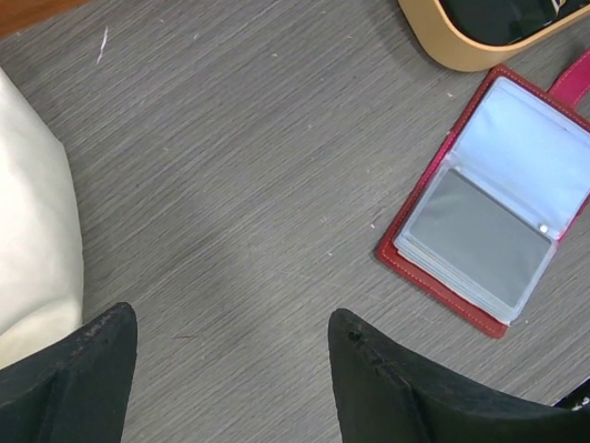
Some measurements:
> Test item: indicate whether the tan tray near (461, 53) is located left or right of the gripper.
I'm going with right.
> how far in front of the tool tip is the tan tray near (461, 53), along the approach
About 7.9 in along the axis.
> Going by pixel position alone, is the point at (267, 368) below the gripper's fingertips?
Yes.
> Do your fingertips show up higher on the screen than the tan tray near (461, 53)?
No.
